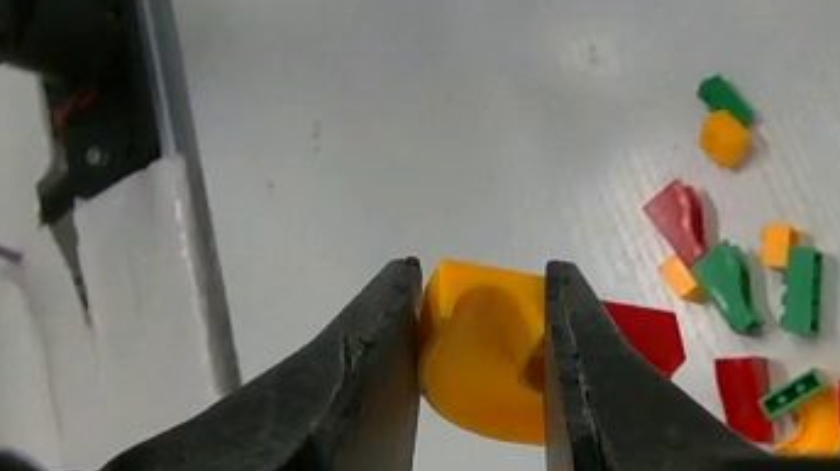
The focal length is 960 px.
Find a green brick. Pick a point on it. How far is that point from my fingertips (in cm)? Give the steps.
Where the fingertips would meet: at (483, 282), depth ≈ 14.9 cm
Green brick: at (724, 267), depth ≈ 36.7 cm
Forward = object depth − fingertip depth = 36.7 − 14.9 = 21.8 cm
Right of the fingertips ≈ 8.4 cm
Down from the fingertips ≈ 2.1 cm
Total distance = √(forward² + right² + down²) = √(21.8² + 8.4² + 2.1²) = 23.5 cm
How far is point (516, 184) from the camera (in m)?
0.438
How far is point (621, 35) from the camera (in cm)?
42.8
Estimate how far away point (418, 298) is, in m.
0.136
